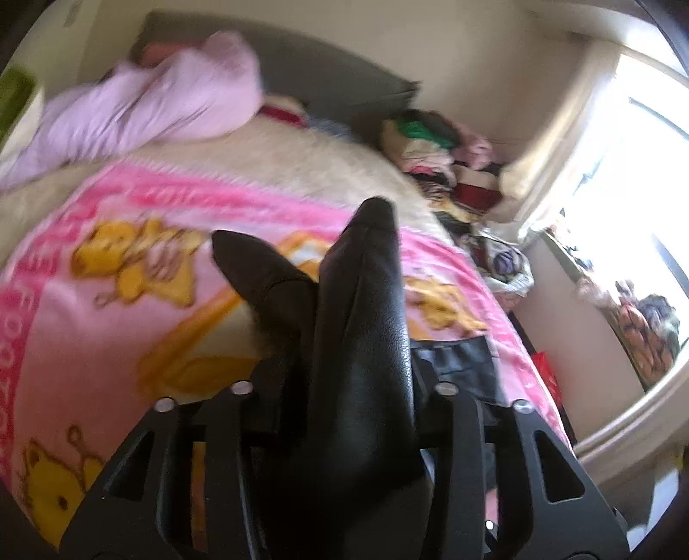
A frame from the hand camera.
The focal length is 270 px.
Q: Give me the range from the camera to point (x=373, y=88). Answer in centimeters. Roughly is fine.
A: about 155 cm
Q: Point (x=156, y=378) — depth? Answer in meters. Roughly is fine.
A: about 0.20 m
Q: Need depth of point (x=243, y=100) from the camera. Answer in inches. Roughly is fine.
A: about 29 in
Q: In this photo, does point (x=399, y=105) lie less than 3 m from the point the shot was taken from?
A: yep
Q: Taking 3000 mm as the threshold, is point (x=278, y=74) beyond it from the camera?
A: nope
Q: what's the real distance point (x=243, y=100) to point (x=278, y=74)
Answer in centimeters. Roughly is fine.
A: about 94 cm
